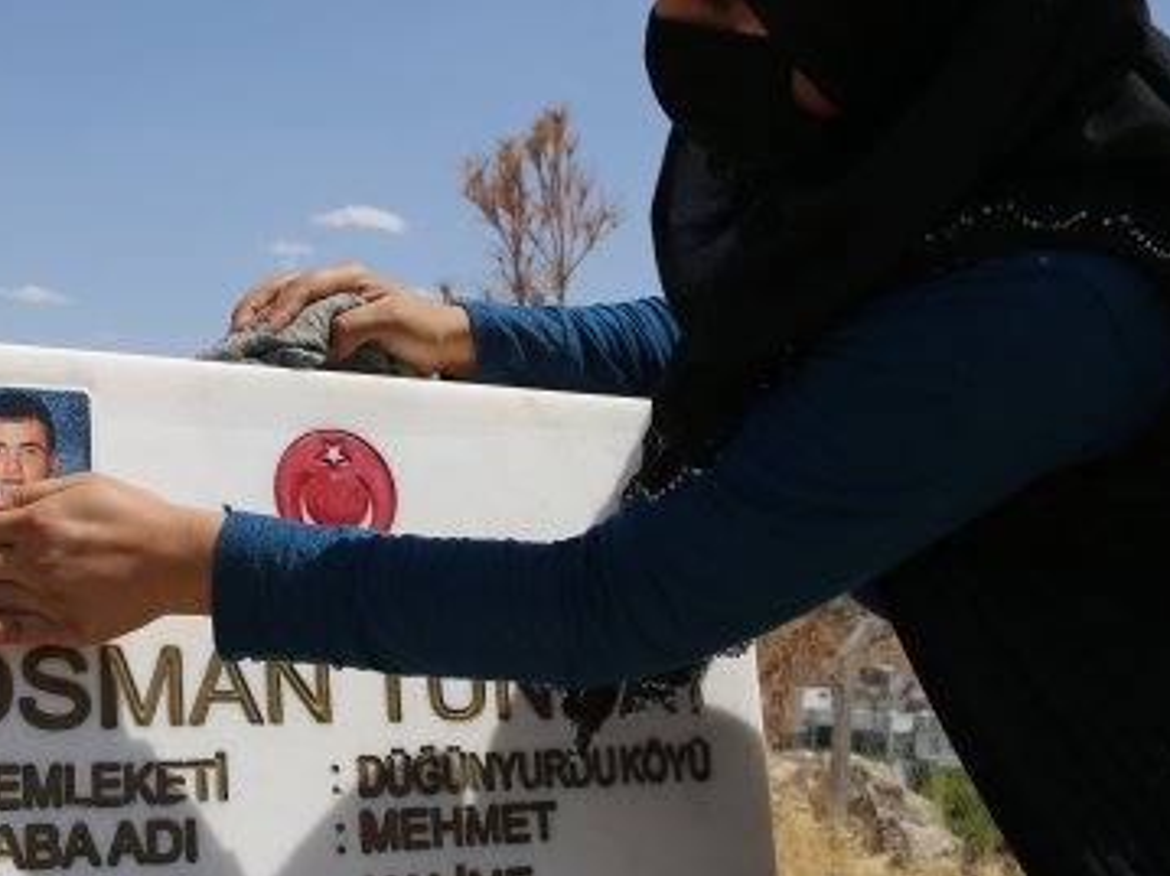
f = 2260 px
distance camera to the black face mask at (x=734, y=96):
124 centimetres
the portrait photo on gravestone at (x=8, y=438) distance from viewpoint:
132 centimetres
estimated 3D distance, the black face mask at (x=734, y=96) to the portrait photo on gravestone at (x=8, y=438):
46 centimetres
